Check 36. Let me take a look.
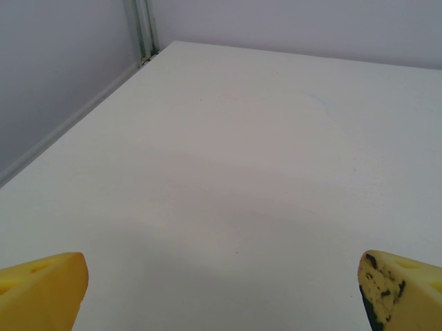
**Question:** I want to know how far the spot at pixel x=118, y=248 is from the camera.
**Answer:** About 18.4 cm.

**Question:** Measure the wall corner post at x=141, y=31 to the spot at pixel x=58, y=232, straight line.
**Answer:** About 34.2 cm.

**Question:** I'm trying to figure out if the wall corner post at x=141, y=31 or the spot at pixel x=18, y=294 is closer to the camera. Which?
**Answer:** The spot at pixel x=18, y=294.

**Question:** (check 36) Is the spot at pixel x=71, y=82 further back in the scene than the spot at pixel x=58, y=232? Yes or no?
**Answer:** Yes.

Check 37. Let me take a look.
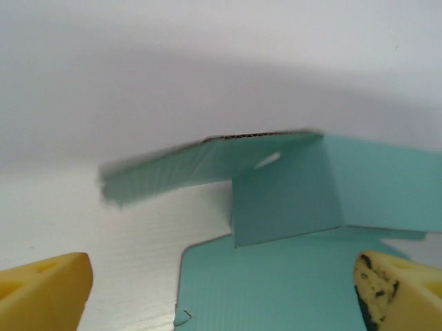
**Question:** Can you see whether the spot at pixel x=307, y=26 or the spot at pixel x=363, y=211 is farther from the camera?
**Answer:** The spot at pixel x=307, y=26.

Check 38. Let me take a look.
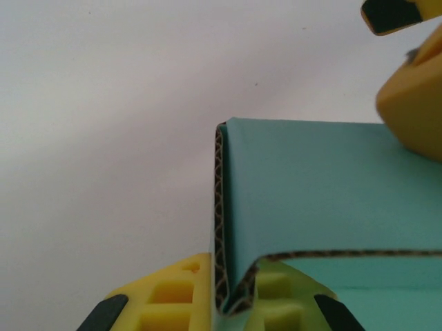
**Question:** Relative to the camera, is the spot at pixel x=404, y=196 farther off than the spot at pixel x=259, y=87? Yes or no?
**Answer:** No.

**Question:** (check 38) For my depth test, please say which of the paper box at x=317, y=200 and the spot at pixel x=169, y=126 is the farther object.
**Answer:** The spot at pixel x=169, y=126.

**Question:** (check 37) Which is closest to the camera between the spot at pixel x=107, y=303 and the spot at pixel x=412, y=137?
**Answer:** The spot at pixel x=107, y=303.

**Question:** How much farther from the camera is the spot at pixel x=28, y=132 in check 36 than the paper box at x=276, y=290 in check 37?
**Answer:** 8.5 cm.

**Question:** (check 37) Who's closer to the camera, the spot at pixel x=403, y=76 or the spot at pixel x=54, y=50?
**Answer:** The spot at pixel x=54, y=50.

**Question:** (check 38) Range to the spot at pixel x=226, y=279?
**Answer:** About 7.1 cm.

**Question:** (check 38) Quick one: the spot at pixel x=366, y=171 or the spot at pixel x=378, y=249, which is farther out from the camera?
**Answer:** The spot at pixel x=366, y=171.

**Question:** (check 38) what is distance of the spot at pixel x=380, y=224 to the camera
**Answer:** About 8.2 cm.

